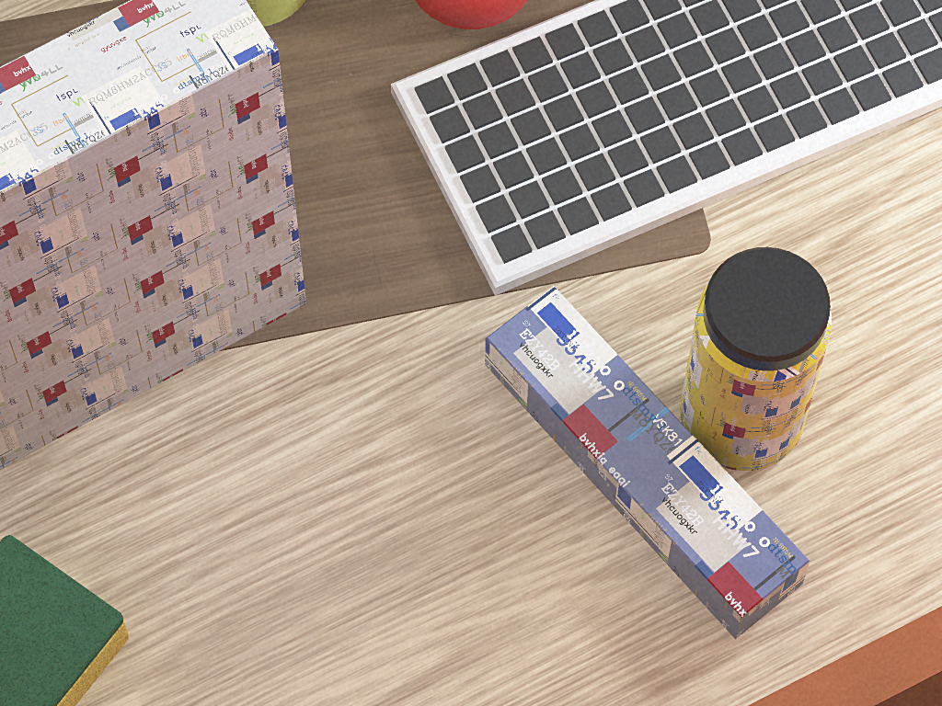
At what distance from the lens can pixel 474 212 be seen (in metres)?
1.61

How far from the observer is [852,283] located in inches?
63.38

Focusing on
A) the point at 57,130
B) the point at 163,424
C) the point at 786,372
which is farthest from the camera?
the point at 163,424

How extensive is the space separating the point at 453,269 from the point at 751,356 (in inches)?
8.87

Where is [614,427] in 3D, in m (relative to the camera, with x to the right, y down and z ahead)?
(0.071, 0.037, 1.539)

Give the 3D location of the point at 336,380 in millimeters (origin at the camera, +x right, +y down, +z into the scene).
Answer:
(-69, 14, 1588)

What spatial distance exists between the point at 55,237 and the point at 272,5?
0.30 m

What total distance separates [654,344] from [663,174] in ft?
0.30

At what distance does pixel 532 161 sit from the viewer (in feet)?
5.31

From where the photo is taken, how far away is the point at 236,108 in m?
1.37

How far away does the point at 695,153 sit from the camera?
1.62 metres

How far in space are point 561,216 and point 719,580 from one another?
218 millimetres

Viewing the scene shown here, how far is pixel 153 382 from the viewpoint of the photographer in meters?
1.58

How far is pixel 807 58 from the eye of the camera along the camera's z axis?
163.9 cm

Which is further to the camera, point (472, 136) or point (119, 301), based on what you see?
point (472, 136)

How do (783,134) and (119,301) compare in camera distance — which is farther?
(783,134)

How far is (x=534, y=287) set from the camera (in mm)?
1608

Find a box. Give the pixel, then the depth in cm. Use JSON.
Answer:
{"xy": [645, 462], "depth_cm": 153.2}
